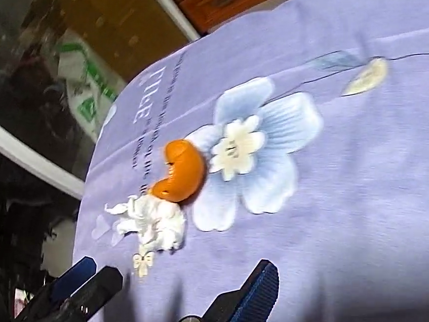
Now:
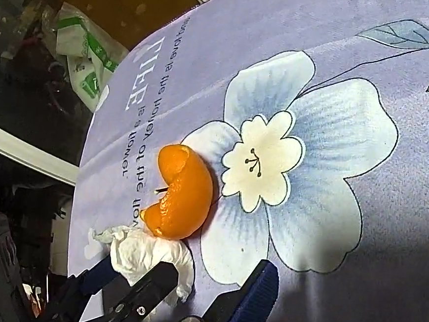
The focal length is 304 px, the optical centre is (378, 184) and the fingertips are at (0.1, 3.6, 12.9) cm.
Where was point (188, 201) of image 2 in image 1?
[187, 172]
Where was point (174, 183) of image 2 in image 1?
[177, 162]
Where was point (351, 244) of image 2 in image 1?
[290, 192]
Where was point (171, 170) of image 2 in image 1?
[175, 155]
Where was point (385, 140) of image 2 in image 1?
[315, 128]
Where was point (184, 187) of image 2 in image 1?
[185, 163]
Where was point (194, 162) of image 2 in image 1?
[191, 151]
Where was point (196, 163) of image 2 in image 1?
[192, 152]
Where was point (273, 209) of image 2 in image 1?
[243, 176]
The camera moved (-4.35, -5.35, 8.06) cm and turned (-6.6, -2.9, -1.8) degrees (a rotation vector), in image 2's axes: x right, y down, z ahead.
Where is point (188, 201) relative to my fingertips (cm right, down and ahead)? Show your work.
Match in image 1: (187, 172)
Lens distortion: too large to triangulate
Depth by eye ≈ 15.8 cm
Right of the camera ≈ -11.5 cm
Down from the camera ≈ 1.0 cm
Offset = (right, down, depth) − fingertips = (-11.5, 1.0, 15.8) − (0.1, 3.6, 12.9) = (-11.6, -2.6, 2.9) cm
Would closing now pinch that exact spot? no
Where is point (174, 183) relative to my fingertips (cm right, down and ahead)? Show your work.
Match in image 1: (177, 162)
Lens distortion: too large to triangulate
Depth by eye ≈ 15.4 cm
Right of the camera ≈ -12.3 cm
Down from the camera ≈ 0.0 cm
Offset = (right, down, depth) − fingertips = (-12.3, 0.0, 15.4) − (0.1, 3.6, 12.9) = (-12.4, -3.6, 2.5) cm
Would closing now pinch that exact spot? no
